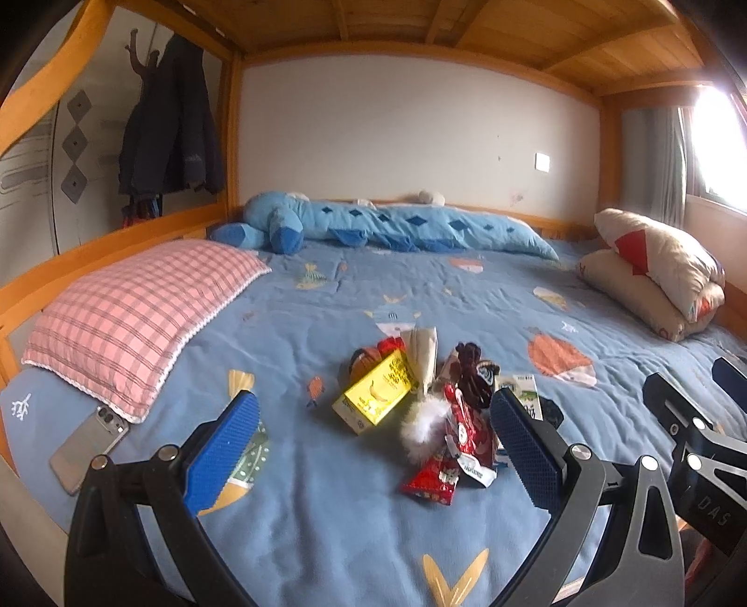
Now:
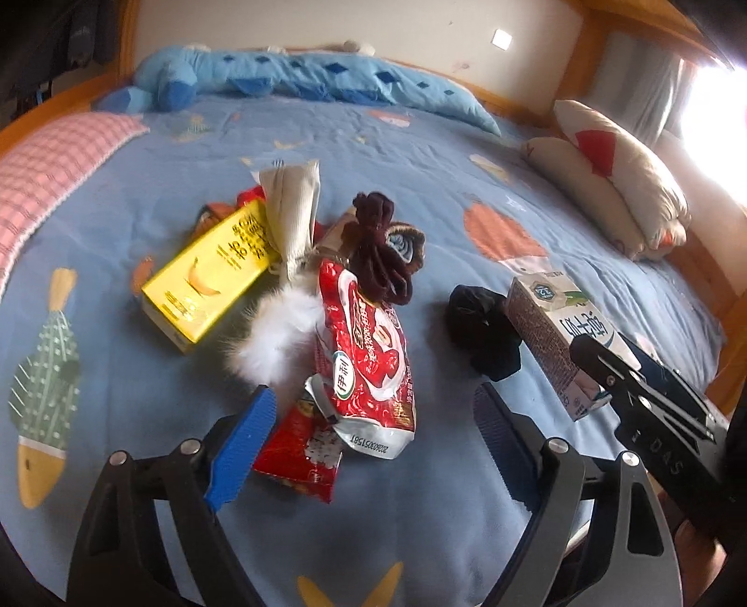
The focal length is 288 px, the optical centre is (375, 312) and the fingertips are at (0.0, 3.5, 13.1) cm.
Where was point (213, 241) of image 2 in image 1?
[379, 372]
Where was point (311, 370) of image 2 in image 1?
[443, 436]
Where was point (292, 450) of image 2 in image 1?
[431, 476]
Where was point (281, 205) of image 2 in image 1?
[417, 353]
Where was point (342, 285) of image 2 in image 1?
[457, 395]
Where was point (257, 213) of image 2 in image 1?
[401, 357]
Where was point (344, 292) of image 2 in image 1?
[459, 399]
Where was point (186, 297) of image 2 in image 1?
[370, 401]
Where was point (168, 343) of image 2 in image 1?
[345, 427]
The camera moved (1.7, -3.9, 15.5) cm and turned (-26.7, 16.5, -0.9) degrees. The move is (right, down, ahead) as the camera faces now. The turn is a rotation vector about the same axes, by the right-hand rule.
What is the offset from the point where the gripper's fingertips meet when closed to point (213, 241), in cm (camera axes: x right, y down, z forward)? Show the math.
Same point in image 1: (379, 372)
Lens distortion: too large to triangulate
Estimated depth ~ 16.7 cm
Right of the camera ~ -10.9 cm
Down from the camera ~ -4.8 cm
Offset = (right, down, depth) - fingertips = (-10.9, -4.8, 16.7) - (0.0, 3.5, 13.1) = (-10.9, -8.3, 3.6) cm
Between the fingers? no
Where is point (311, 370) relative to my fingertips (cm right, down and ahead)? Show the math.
Same point in image 1: (443, 436)
Lens distortion: too large to triangulate
Estimated depth ~ 14.4 cm
Right of the camera = (x - centre x) * depth / focal length = (311 - 375) * 14.4 / 288 = -3.2 cm
Down from the camera = (y - centre y) * depth / focal length = (370 - 312) * 14.4 / 288 = 2.9 cm
Offset = (right, down, depth) - fingertips = (-3.2, 2.9, 14.4) - (0.0, 3.5, 13.1) = (-3.2, -0.6, 1.3) cm
Between the fingers? maybe
